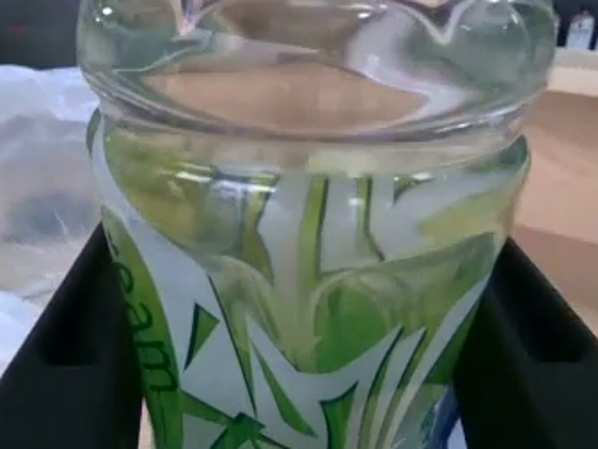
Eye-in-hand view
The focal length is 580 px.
the surface at <29, 119> vs the surface at <43, 50> nearer ... The surface at <29, 119>
d_depth(the surface at <535, 199>, the surface at <4, 151>) ... 11.3 centimeters
the surface at <570, 84> z-depth ... 48.8 centimeters
the surface at <549, 141> depth (from camera) ... 59.6 centimeters
depth reading for the surface at <27, 256> ... 49.9 centimeters
point-to-point distance the surface at <535, 199>–the surface at <29, 119> ... 49.9 centimeters
